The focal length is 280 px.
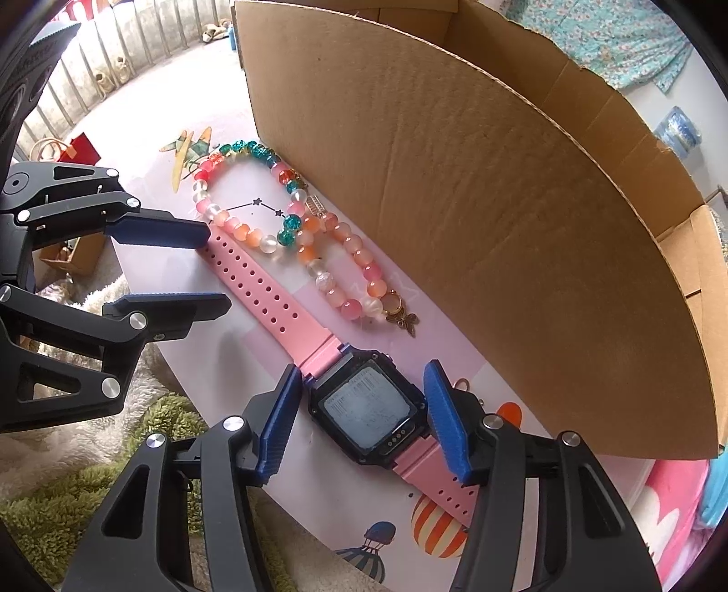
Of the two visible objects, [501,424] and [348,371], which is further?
[348,371]

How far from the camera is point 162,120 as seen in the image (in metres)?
0.18

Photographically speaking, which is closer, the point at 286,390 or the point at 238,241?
the point at 286,390

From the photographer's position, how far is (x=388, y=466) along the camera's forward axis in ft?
0.35

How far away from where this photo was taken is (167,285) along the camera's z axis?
0.14 m

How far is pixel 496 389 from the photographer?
0.439ft

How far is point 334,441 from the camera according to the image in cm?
11.9

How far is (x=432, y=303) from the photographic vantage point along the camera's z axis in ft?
0.48

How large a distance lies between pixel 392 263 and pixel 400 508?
0.13 meters

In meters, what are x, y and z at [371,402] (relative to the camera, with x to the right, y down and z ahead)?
(0.004, 0.041, 0.108)

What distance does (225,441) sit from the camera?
62mm

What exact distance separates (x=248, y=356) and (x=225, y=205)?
0.10m

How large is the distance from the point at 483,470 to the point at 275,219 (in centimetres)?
15.5

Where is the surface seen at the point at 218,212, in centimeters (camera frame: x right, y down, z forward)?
(-8.6, -5.3, 14.8)

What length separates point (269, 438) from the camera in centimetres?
6.9

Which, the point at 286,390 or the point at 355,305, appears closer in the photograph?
the point at 286,390

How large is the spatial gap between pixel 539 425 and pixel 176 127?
36.3 cm
